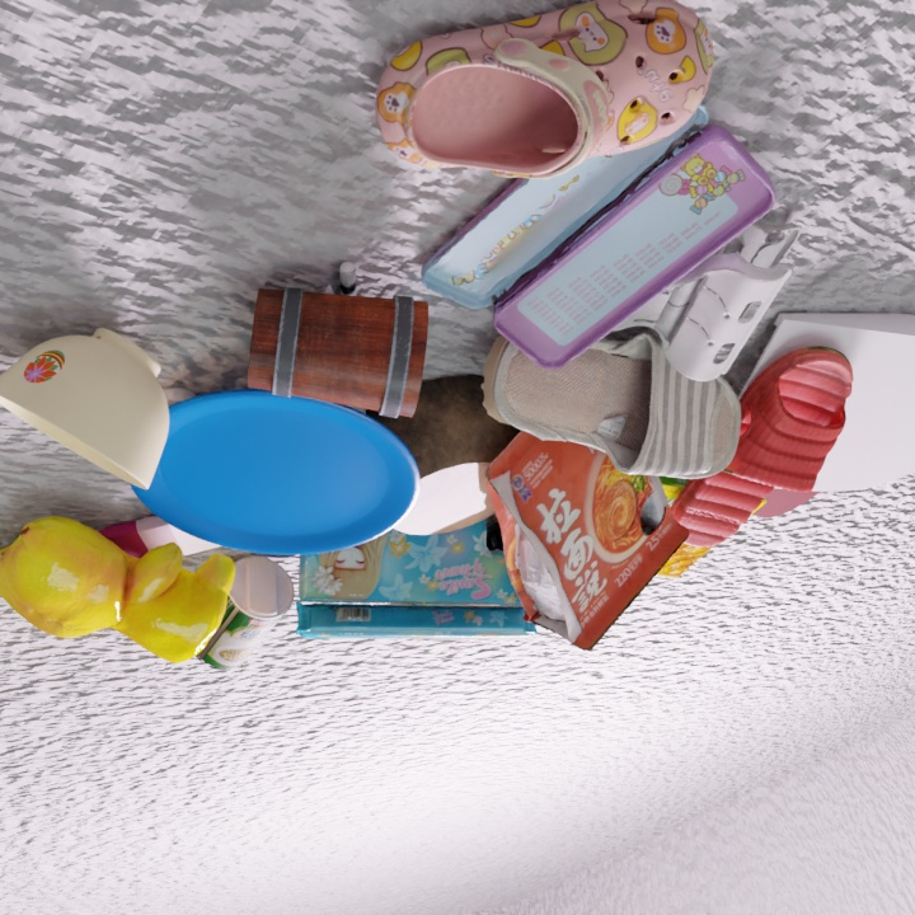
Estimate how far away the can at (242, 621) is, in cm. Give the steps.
Edges: (267, 557), (223, 670)
Actual span across the line of sight ≈ 11.7 cm
Apparent span = √((267 - 223)² + (670 - 557)²) = 121 px
Focal length ≈ 1170 px
Distance from the camera = focal length × actual span / apparent span = 1170 × 11.7 / 121 = 113.1 cm
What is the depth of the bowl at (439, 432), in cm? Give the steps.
Edges: (400, 440), (481, 376)
Actual span across the line of sight ≈ 8.7 cm
Apparent span = √((481 - 400)² + (440 - 376)²) = 103 px
Distance from the camera = focal length × actual span / apparent span = 1170 × 8.7 / 103 = 98.8 cm
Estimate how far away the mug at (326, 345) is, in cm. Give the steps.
Edges: (249, 352), (425, 352)
Actual span across the line of sight ≈ 12.0 cm
Apparent span = 425 - 249 = 176 px
Distance from the camera = focal length × actual span / apparent span = 1170 × 12.0 / 176 = 79.8 cm
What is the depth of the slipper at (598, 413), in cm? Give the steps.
Edges: (493, 344), (737, 441)
Actual span across the line of sight ≈ 21.4 cm
Apparent span = √((737 - 493)² + (441 - 344)²) = 263 px
Distance from the camera = focal length × actual span / apparent span = 1170 × 21.4 / 263 = 95.2 cm
